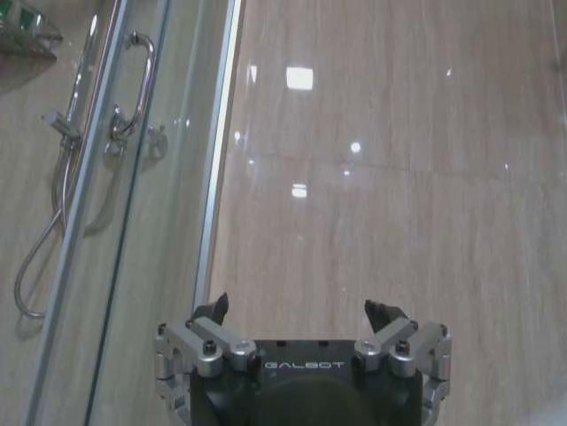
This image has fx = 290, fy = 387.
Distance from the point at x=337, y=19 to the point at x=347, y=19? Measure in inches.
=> 1.3 inches.
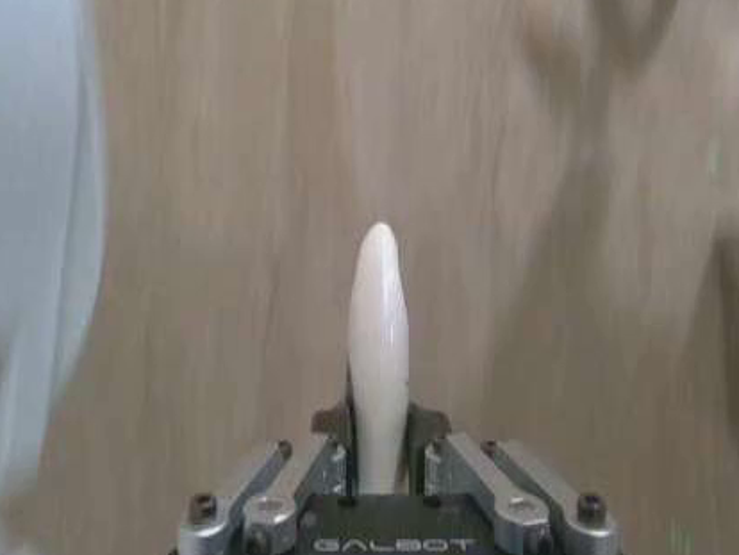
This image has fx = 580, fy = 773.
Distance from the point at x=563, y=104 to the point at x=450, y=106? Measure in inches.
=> 3.6 inches.
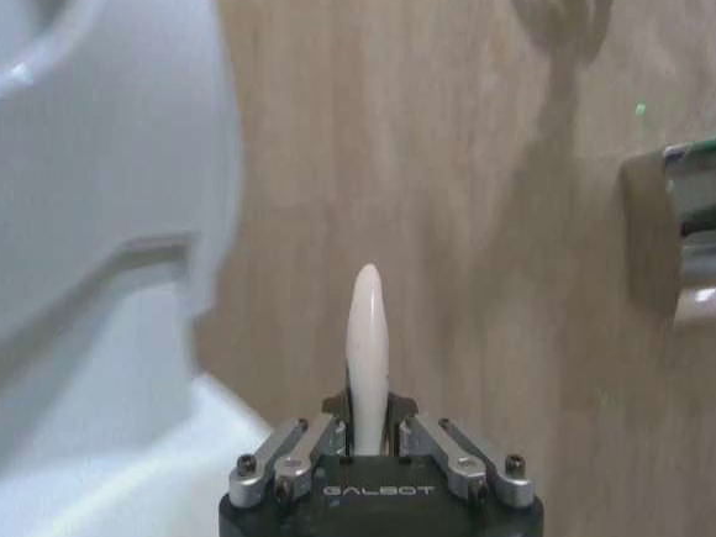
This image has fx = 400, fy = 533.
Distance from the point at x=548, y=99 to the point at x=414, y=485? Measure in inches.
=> 18.7 inches.
